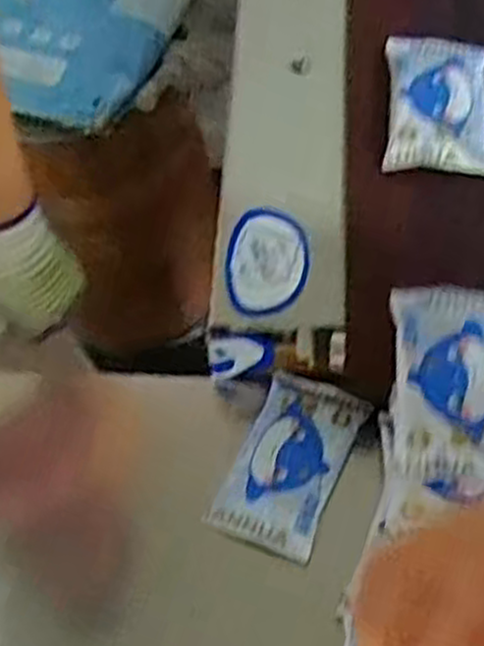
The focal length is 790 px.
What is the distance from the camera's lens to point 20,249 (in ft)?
2.34

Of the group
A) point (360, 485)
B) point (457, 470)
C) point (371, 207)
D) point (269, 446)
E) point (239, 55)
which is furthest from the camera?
point (360, 485)

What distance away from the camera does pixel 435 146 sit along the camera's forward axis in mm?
662

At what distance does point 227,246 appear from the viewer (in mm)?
655

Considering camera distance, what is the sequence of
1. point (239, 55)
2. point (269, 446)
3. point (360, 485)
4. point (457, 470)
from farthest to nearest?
point (360, 485) > point (239, 55) > point (269, 446) > point (457, 470)

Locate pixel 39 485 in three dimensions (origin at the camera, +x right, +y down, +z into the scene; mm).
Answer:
(-275, 223, 1066)

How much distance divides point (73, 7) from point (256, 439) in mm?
802

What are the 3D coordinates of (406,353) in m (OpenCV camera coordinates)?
(0.119, 0.023, 0.564)

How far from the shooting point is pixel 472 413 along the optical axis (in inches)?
21.04

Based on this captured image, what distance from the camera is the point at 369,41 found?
2.433 ft

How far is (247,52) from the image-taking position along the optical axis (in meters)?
0.84

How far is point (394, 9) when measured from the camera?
75.6cm

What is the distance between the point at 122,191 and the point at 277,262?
29.11 inches

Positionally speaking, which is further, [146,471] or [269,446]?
[146,471]

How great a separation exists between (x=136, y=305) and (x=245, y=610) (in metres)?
0.61

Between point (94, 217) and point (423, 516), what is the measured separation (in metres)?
0.96

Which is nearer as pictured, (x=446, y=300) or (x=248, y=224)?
(x=446, y=300)

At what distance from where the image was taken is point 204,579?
1.11 metres

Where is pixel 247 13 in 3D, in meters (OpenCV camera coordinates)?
(0.008, -0.291, 0.822)

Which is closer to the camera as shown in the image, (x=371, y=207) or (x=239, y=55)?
(x=371, y=207)

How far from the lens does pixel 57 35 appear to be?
1168 millimetres

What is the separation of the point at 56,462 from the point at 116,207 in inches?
17.90

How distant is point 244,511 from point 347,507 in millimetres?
472
